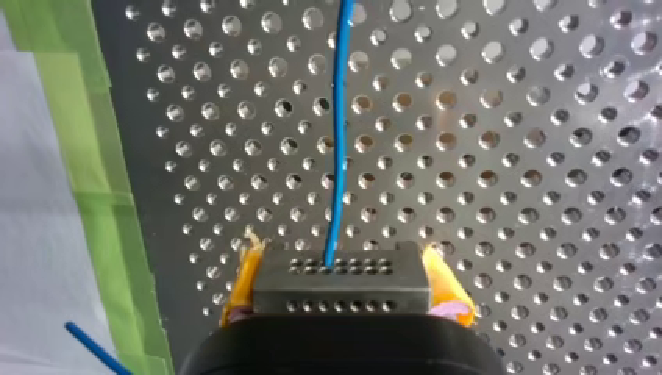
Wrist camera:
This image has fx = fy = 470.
<question>am i right that point (230,35) is further from camera than point (94,227)</question>
<answer>No</answer>
<question>Compared with point (17,219), is point (505,67) closer to the camera?</question>
<answer>Yes</answer>
<question>What depth does the camera see point (286,28) at? Tell me briefly.</question>
<answer>Estimated at 0.221 m.</answer>
<question>Find the depth of point (430,191). Tell me briefly.</question>
<answer>Roughly 0.242 m.</answer>
